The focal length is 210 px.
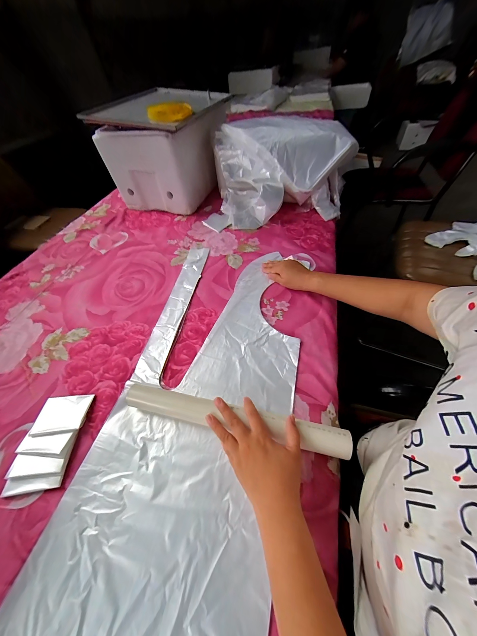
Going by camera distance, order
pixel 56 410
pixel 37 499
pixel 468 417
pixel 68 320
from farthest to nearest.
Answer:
1. pixel 68 320
2. pixel 56 410
3. pixel 37 499
4. pixel 468 417

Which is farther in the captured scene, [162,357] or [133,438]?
[162,357]

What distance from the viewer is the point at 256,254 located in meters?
0.61

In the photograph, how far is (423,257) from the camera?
794mm

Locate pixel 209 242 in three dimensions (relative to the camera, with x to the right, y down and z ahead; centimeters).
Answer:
(-9.2, -23.6, 66.5)

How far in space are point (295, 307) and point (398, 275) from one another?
561 mm

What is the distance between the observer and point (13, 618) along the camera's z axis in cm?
24.8

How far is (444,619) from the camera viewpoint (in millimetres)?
148

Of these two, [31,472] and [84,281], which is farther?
[84,281]

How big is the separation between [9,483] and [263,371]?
431 mm

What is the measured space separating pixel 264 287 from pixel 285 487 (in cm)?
39.8

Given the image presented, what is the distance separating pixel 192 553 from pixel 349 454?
0.794ft

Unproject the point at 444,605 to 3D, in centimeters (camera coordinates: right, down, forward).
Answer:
(14.5, 20.3, 15.0)

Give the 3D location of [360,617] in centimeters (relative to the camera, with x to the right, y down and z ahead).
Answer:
(14.1, 34.7, 24.6)

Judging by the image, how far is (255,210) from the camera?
0.67 meters

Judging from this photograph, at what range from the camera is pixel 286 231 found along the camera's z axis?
2.193ft

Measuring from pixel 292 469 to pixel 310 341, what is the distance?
0.779 feet

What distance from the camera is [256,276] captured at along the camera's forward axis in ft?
1.83

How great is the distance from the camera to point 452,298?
278 mm

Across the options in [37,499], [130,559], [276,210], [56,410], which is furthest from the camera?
[276,210]

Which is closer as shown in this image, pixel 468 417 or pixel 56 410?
pixel 468 417

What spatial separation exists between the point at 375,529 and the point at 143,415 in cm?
35.1

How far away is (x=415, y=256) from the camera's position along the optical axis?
0.80m
